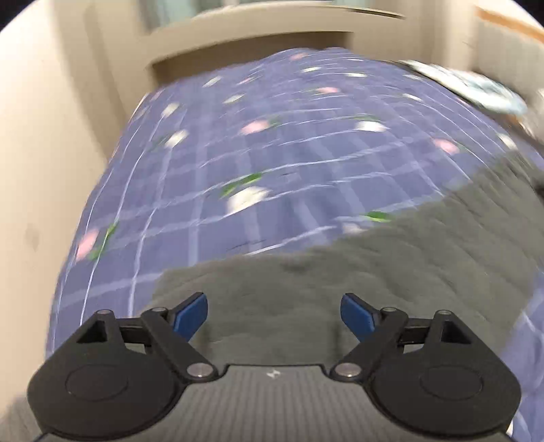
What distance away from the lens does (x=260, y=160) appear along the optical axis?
0.363m

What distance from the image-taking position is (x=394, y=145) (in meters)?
0.363

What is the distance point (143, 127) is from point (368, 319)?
69.3cm

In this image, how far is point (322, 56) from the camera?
846mm

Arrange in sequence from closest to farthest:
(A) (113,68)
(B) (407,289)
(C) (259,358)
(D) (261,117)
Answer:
(C) (259,358)
(B) (407,289)
(D) (261,117)
(A) (113,68)

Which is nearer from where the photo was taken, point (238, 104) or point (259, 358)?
point (259, 358)

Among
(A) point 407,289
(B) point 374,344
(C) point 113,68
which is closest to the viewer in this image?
(B) point 374,344

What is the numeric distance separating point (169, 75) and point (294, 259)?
1782mm

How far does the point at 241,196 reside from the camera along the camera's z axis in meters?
0.314

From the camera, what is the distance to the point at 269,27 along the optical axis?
1161 mm

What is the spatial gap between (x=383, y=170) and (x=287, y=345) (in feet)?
0.887

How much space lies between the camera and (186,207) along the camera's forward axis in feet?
1.028

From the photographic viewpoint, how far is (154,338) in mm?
75

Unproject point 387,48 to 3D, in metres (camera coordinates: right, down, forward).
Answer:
(0.836, -1.390, 1.348)

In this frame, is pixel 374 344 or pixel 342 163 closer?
pixel 374 344

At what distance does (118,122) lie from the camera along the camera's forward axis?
4.366 ft

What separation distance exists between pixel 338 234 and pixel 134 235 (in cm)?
24.4

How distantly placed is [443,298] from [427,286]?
0.066ft

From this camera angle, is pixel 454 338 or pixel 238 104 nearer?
pixel 454 338

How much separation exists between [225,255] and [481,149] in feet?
1.558

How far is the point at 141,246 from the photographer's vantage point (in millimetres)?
271

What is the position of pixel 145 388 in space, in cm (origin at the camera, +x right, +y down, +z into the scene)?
(-3.2, 3.7, 4.8)

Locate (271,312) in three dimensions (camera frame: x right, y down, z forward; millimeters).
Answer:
(-2, 56, 181)
